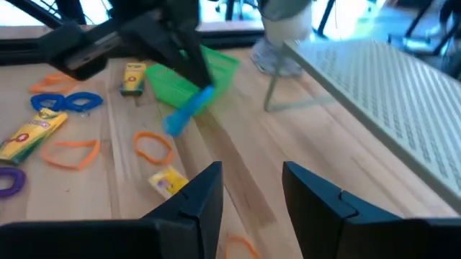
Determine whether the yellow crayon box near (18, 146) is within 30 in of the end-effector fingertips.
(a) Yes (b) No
(a)
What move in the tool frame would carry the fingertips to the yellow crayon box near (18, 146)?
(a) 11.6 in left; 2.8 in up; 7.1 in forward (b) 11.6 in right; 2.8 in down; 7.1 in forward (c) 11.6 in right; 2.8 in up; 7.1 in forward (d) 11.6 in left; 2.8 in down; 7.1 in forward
(d)
